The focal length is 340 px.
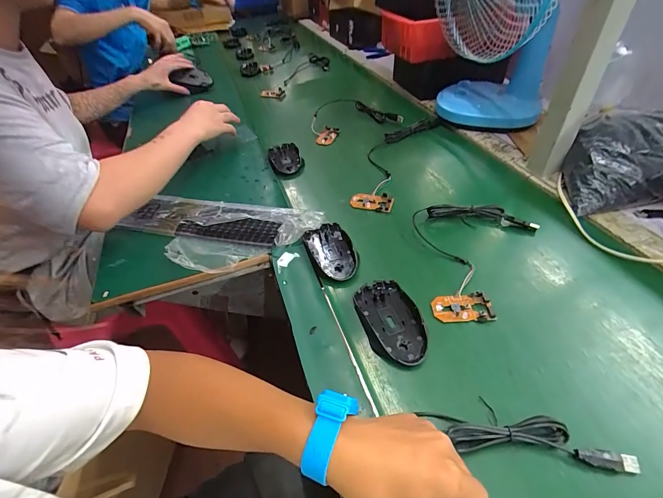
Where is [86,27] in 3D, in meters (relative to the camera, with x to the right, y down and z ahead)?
(-0.785, -0.709, 1.087)

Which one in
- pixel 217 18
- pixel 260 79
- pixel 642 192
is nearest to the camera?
pixel 642 192

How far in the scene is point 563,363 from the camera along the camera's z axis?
0.354 m

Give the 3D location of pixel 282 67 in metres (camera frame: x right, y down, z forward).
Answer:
(-0.175, -0.651, 1.222)

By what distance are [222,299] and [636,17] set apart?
917 mm

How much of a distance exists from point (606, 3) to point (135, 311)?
731mm

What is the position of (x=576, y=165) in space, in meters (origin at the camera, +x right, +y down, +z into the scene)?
(0.382, -0.130, 0.530)

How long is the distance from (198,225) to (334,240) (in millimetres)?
220

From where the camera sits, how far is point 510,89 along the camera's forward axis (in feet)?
2.409

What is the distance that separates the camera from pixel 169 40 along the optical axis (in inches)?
42.12

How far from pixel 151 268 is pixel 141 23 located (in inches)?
37.10

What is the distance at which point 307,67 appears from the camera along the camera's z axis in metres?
1.182

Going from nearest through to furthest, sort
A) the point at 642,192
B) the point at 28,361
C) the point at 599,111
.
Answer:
1. the point at 28,361
2. the point at 642,192
3. the point at 599,111

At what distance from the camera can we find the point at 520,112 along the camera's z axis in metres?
0.717

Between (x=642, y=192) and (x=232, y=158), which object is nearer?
(x=642, y=192)

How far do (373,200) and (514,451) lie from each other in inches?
15.06

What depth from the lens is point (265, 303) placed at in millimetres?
616

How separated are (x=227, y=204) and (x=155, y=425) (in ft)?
1.147

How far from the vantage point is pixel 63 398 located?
27.3 cm

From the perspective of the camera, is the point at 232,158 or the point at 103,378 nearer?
the point at 103,378

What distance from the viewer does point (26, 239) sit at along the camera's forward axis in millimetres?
631

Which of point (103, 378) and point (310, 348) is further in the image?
point (310, 348)

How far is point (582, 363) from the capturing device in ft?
1.153
